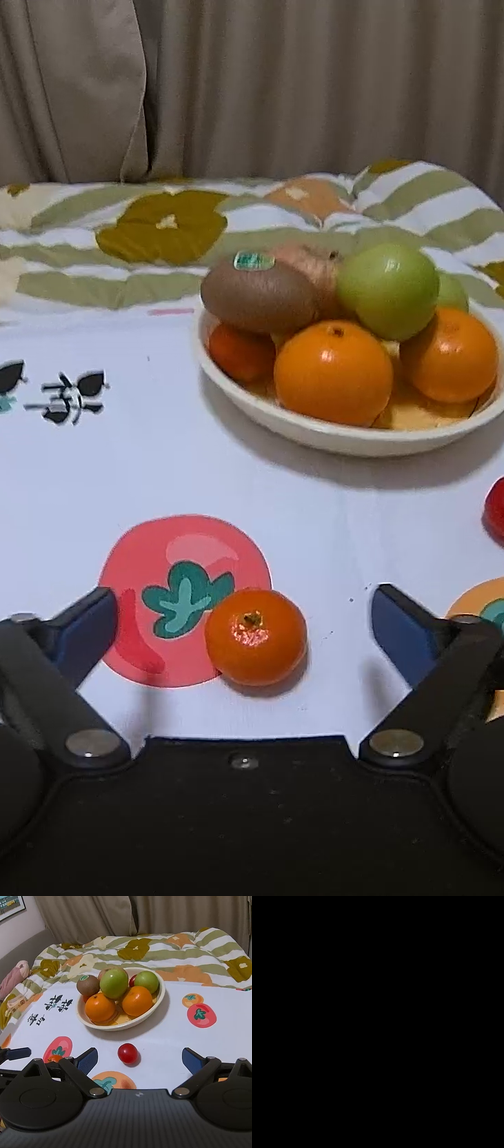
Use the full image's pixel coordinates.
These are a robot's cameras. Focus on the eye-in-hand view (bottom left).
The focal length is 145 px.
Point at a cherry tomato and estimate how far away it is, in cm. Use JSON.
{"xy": [127, 1053], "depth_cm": 21.4}
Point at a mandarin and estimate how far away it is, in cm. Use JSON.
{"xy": [54, 1058], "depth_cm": 22.1}
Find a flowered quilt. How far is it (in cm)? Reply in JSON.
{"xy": [155, 948], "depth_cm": 80.2}
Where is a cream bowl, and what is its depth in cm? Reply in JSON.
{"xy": [159, 1000], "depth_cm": 26.0}
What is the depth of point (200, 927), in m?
1.030
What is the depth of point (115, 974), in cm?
25.2
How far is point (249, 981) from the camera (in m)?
0.498
